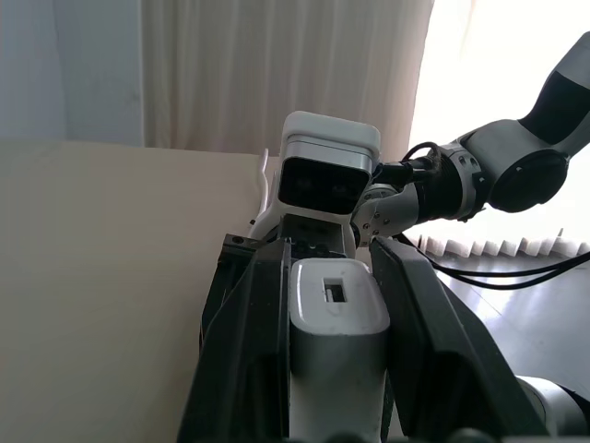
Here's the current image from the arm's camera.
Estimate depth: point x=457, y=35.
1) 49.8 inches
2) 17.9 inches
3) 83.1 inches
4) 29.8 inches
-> 1
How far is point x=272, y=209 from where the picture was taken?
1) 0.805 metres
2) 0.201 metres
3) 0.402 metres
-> 2
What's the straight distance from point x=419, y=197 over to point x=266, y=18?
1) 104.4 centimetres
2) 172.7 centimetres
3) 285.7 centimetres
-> 1
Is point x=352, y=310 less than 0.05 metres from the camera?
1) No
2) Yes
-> 1
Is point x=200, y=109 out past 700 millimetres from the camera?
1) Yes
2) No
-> 1
